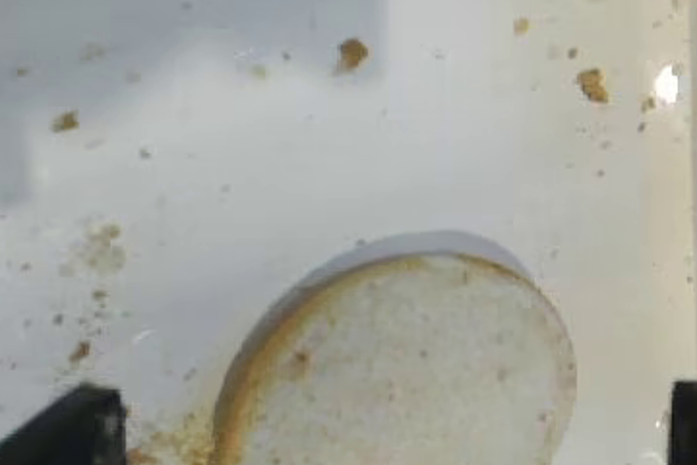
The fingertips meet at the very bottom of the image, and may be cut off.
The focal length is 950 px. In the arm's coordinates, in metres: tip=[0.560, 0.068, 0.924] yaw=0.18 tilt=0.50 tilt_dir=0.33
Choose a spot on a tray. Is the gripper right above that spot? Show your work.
Tray: pixel (72, 140)
Where the gripper would land: (192, 259)
Gap right in the image: about -0.021 m
Gap up in the image: about 0.026 m
Image right, in the arm's axes = (cos(yaw), sin(yaw)) = (cos(0.18), sin(0.18)) = (0.984, 0.179)
Image up, in the arm's axes = (-sin(yaw), cos(yaw)) = (-0.179, 0.984)
Move = gap right * image right + gap up * image up = -0.021 * (0.984, 0.179) + 0.026 * (-0.179, 0.984) = (-0.025, 0.022) m
Target = tip + move = (0.560, 0.068) + (-0.025, 0.022) = (0.535, 0.090) m
Length of the move = sqrt((-0.025)^2 + 0.022^2) = 0.033 m
Lined up (within 0.02 m)? 0.033 >= 0.02, so no
